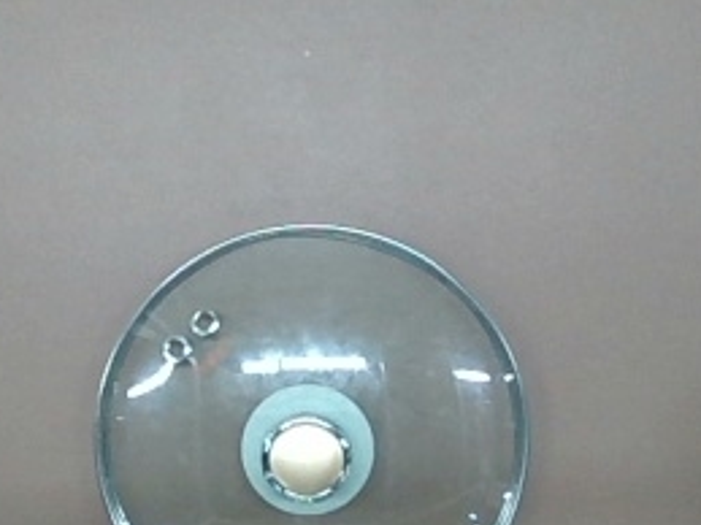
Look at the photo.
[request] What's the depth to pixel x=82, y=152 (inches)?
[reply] It's 22.6 in away.
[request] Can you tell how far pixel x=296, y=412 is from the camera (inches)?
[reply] About 22.1 in.
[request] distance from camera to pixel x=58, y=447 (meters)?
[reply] It's 0.571 m away.
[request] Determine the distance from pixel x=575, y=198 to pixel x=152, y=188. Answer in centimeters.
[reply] Approximately 22.9 cm.
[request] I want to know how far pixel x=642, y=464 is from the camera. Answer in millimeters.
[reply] Roughly 586 mm.
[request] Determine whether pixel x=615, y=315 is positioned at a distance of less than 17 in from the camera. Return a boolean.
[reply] False
